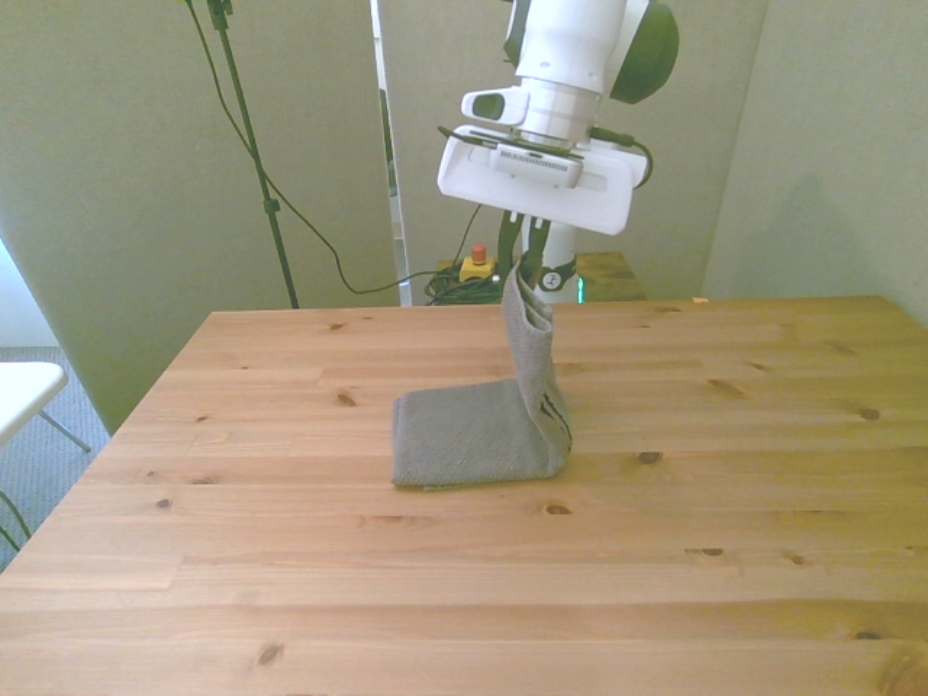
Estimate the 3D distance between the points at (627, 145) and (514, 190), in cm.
11.7
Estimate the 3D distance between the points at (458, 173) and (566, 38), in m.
0.16
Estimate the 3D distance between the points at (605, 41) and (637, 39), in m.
0.09
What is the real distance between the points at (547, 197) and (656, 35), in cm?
19.5
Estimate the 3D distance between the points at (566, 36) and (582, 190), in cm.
13.8
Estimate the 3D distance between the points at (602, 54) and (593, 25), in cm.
2.8
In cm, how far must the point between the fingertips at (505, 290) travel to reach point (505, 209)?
9.2
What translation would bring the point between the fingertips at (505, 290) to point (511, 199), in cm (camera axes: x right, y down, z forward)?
0.2, -8.8, -5.6
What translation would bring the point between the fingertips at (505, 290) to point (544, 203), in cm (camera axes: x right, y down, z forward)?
3.5, -8.2, -6.2
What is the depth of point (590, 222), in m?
0.58
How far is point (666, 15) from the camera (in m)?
0.58
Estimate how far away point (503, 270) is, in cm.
62.5
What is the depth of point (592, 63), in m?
0.52
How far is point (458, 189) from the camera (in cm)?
59.7
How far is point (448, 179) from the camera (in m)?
0.59
